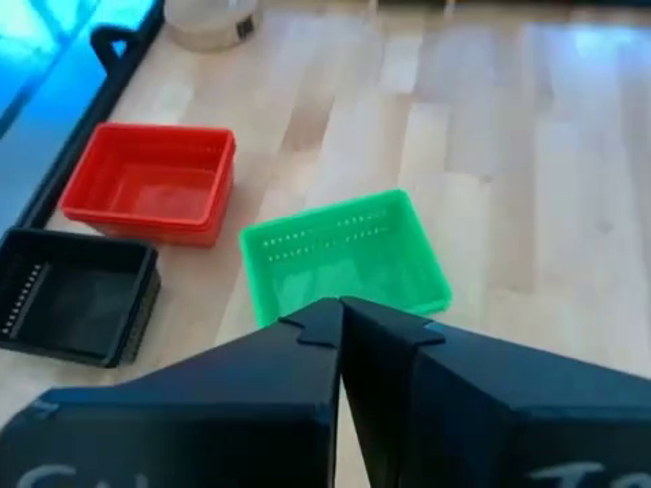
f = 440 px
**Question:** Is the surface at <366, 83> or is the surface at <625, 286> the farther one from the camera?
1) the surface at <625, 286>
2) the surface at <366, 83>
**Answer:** 2

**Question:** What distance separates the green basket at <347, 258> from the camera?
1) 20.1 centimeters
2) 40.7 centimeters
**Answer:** 2

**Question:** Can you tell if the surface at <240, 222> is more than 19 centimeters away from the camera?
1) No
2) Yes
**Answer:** 2

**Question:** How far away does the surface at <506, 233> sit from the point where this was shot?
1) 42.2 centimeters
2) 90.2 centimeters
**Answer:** 1

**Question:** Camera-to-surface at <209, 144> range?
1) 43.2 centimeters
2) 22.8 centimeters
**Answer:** 1

